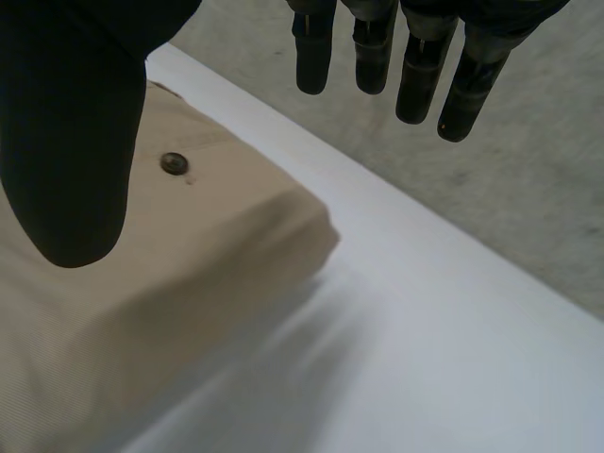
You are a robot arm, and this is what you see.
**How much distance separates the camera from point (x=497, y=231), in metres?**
0.612m

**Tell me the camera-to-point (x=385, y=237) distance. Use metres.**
0.474m

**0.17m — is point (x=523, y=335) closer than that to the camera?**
no

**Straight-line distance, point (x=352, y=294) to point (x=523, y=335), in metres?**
0.228m

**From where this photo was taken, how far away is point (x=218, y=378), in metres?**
0.213m

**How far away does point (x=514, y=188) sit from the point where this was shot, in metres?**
0.584m

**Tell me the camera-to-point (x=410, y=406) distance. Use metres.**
0.254m

